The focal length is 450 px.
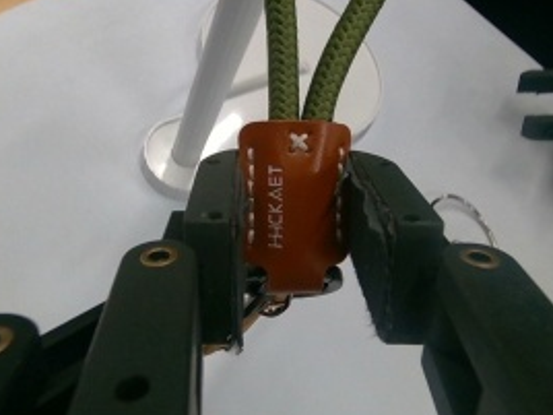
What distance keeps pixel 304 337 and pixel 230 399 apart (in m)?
0.062

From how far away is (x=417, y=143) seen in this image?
1.344 feet

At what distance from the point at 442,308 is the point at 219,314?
0.126ft

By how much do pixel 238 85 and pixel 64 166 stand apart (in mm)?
141

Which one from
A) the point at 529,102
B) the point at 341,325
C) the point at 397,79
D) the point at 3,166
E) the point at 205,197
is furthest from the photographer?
the point at 529,102

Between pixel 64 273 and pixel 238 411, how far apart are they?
130 mm

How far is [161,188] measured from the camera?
0.297 metres

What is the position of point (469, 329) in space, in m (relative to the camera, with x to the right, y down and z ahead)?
(0.027, 0.017, 0.065)

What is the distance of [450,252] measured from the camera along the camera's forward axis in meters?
0.077

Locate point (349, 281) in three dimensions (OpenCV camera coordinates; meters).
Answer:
(0.053, 0.054, 0.326)

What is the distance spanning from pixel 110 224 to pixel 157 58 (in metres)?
0.142

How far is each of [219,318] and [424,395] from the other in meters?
0.279

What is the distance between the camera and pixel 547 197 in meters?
0.449

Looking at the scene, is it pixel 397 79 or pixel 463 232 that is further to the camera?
pixel 397 79

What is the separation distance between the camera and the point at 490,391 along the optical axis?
0.057 meters

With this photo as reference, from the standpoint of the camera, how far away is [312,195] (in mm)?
100

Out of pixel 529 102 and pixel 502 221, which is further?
pixel 529 102

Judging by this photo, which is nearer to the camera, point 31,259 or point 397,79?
point 31,259

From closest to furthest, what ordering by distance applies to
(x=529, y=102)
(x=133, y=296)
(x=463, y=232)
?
(x=133, y=296) → (x=463, y=232) → (x=529, y=102)

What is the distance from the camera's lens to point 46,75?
303 mm

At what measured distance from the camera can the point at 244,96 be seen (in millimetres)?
342

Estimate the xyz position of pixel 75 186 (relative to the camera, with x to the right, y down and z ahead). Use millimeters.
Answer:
(-128, -13, 281)

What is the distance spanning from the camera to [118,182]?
29.2 centimetres
